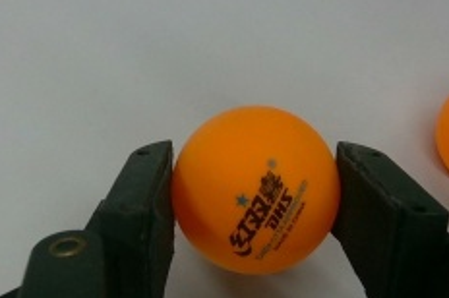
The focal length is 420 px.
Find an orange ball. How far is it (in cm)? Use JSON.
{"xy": [256, 190], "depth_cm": 7.2}
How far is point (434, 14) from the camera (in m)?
0.174
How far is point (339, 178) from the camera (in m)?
0.090
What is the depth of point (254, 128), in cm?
7.9
